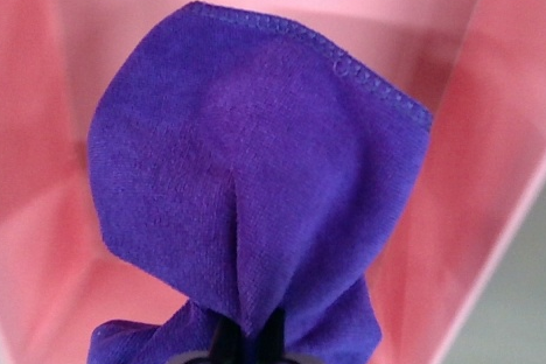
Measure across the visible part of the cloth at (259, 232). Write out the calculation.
Real size: about 9.8 cm
Edge pixels: (92, 192), (371, 260)
Size in pixels = sqrt((371 - 92)^2 + (260 - 192)^2) = 287 px
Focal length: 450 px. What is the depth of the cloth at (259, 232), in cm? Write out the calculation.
Distance = focal length * real size / size in pixels = 450 * 9.8 / 287 = 15.4 cm
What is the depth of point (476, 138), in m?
0.22
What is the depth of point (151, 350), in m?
0.15
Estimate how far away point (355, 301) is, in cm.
16.7
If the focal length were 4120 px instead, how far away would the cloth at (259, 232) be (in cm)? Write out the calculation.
Distance = focal length * real size / size in pixels = 4120 * 9.8 / 287 = 140.7 cm
